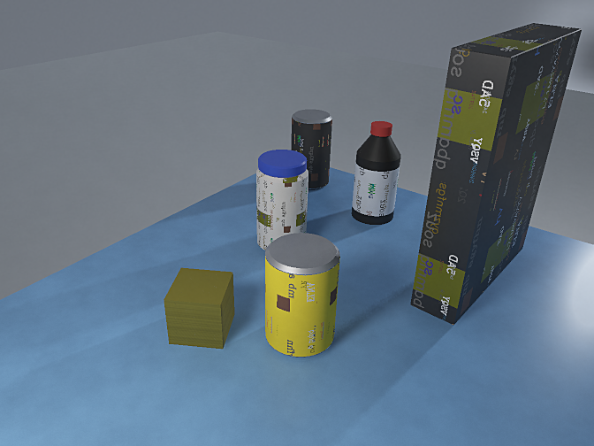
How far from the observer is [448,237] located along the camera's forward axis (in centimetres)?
56.0

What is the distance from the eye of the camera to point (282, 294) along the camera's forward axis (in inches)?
20.07

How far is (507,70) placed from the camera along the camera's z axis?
1.510 feet

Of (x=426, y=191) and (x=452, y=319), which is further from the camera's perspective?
(x=426, y=191)

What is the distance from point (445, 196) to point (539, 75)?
153 mm

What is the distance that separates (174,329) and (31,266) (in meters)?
1.683

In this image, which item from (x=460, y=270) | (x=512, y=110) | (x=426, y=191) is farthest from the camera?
(x=426, y=191)

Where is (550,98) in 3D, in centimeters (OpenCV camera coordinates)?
(28.5, -14.0, 59.7)

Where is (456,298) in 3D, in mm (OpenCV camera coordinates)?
(175, 83, 582)

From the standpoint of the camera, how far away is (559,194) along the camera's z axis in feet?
8.741

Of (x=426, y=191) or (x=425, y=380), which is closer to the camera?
(x=425, y=380)

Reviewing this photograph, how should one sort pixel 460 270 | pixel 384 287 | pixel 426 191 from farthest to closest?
pixel 426 191, pixel 384 287, pixel 460 270

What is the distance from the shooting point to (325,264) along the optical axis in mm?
501

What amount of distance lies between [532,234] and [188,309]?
526 millimetres

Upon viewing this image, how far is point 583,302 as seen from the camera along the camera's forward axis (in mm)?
642

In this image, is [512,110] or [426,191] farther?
[426,191]

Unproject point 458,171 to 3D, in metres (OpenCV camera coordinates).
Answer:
(0.160, -0.051, 0.525)

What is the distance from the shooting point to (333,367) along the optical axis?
53.6cm

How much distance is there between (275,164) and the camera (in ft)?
2.168

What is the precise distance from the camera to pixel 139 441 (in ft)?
1.492

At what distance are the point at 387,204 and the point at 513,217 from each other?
7.55 inches

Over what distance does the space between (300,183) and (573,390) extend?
1.223 feet

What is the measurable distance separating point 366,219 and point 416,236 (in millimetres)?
78
